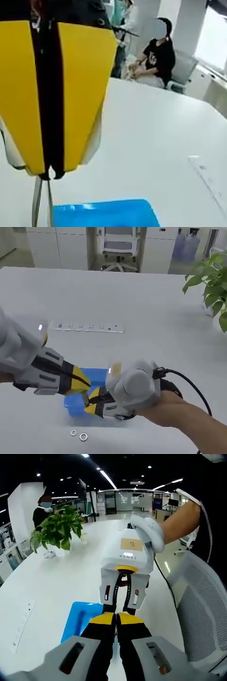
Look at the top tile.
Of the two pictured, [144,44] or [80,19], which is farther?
[144,44]

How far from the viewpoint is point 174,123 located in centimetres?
61.1

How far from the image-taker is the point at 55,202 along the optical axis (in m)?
0.237

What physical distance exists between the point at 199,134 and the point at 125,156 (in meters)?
0.357

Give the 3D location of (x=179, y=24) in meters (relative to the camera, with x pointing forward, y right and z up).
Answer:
(3.786, 1.447, 1.798)

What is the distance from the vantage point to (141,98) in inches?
27.67

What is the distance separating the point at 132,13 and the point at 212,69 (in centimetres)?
284.7

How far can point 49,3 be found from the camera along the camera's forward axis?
6.6 cm

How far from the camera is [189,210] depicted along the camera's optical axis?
314mm

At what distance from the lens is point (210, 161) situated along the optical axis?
0.498 metres

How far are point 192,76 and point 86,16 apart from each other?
10.880 ft

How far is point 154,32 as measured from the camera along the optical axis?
205.7 cm

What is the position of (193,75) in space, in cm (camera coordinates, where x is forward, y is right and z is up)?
(305.0, 129.4, 62.7)

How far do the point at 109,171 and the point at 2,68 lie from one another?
0.981 ft

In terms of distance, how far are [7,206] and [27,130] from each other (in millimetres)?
210

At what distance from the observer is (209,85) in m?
2.781

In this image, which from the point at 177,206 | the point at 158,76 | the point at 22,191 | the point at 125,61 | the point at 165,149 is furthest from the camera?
the point at 125,61

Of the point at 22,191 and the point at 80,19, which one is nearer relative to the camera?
the point at 80,19

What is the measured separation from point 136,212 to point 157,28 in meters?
2.100

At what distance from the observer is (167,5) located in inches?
150.36

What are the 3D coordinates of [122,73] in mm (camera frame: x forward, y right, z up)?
(2339, 122, 458)

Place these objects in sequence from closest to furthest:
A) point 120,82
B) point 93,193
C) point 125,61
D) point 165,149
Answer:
point 93,193, point 165,149, point 120,82, point 125,61

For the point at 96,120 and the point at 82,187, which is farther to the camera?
the point at 82,187
